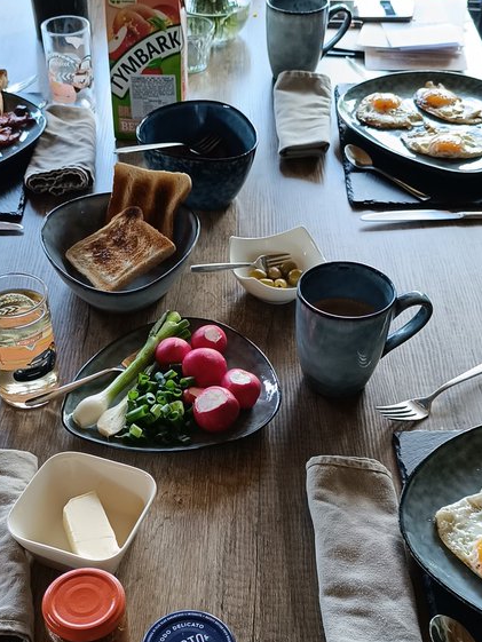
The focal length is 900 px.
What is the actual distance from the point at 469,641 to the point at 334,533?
16cm

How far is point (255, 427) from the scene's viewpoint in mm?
998

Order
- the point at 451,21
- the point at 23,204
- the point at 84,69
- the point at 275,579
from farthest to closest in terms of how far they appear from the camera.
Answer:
1. the point at 451,21
2. the point at 84,69
3. the point at 23,204
4. the point at 275,579

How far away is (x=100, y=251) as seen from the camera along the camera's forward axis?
123 cm

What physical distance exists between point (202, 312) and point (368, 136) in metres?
0.52

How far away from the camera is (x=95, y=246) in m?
1.24

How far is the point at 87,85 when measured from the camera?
65.9 inches

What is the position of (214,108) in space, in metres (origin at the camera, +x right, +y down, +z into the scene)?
(-0.04, -0.33, 1.44)

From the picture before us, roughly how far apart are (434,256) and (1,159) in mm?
687

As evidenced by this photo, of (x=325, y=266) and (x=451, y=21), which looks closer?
(x=325, y=266)

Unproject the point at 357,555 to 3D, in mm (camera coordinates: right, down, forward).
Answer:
(112, 226, 850)

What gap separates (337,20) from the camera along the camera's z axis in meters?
1.97

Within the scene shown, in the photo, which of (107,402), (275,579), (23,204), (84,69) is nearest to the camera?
(275,579)

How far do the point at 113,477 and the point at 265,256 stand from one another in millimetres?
470

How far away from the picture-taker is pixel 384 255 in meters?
1.34

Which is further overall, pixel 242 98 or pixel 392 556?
pixel 242 98

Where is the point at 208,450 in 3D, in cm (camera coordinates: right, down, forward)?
(-4, 14, 99)

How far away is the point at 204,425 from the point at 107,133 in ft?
2.59

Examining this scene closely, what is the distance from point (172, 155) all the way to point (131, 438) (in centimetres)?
53

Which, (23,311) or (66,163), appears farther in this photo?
(66,163)

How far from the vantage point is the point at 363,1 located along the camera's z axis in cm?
207

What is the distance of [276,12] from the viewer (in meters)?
1.68

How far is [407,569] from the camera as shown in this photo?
2.80 ft
